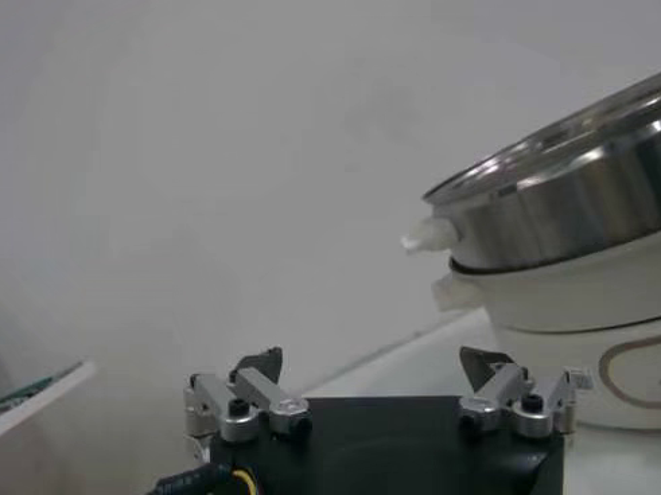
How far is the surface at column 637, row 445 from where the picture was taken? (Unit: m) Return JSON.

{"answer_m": 0.30}

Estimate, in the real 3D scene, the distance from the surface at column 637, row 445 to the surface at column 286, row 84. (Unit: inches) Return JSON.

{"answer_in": 24}

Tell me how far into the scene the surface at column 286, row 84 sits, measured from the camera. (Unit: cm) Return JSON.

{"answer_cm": 68}

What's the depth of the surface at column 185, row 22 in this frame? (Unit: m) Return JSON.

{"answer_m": 0.67}

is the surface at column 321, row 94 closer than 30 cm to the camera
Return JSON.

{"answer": false}

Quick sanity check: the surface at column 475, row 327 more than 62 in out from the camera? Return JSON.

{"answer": false}

